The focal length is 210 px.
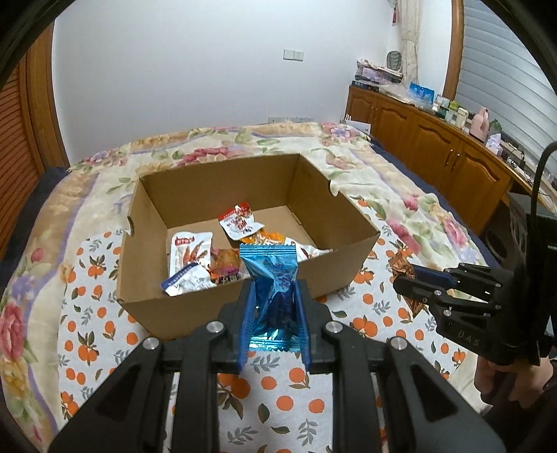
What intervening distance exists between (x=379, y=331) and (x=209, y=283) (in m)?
0.269

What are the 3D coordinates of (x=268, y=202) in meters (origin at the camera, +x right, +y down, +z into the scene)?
(-0.018, -0.062, 0.455)

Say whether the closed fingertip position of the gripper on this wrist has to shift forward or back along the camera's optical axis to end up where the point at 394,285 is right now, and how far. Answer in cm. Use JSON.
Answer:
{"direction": "forward", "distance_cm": 5.0}

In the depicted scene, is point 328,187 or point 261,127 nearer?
point 328,187

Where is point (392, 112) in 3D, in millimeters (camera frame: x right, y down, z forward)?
(882, -902, 1269)

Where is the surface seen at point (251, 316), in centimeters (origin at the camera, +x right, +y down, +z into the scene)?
(-1.3, 4.2, 10.0)

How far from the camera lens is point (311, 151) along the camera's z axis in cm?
79.1

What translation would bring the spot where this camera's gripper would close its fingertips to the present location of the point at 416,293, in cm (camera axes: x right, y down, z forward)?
(12.6, 2.1, 2.6)

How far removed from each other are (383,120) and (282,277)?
1782 millimetres

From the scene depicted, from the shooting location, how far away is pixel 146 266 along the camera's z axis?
24.4 cm

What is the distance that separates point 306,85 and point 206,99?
85.2 centimetres

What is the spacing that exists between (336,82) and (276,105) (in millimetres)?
620

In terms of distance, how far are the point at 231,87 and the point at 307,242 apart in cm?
153.7

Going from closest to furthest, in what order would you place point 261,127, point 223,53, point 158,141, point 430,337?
1. point 430,337
2. point 158,141
3. point 261,127
4. point 223,53

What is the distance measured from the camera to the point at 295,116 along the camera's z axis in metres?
1.713

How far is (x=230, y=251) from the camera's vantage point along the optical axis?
1.073ft

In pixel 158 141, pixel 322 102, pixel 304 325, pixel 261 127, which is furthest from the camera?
pixel 322 102

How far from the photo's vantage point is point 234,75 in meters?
1.295

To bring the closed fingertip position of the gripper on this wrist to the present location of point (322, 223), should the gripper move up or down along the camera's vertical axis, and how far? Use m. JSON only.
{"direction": "up", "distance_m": 0.049}

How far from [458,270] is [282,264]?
0.192m

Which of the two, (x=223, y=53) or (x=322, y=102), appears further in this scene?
(x=322, y=102)

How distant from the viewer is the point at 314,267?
0.751 feet

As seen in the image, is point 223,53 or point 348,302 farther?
point 223,53

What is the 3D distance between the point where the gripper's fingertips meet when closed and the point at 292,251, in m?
0.025

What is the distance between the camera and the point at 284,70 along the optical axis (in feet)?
4.530

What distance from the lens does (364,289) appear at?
1.102ft

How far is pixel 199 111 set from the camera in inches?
55.40
